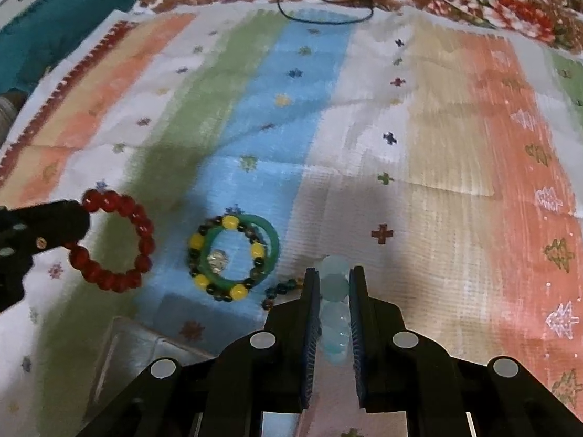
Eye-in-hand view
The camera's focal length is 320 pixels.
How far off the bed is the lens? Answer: 0.252 m
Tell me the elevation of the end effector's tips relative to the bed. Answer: 0.124 m
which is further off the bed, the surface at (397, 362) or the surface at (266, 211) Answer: The surface at (397, 362)
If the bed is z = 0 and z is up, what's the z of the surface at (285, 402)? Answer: 0.173 m
